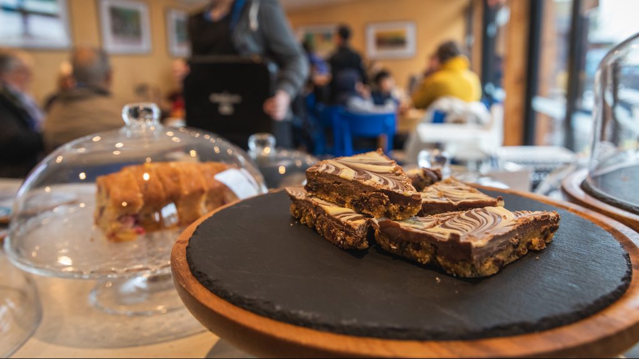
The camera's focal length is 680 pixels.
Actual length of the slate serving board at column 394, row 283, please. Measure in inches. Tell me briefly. Around 10.8 in, longest side.
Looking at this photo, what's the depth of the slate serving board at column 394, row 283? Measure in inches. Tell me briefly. 17.0 in, roughly.
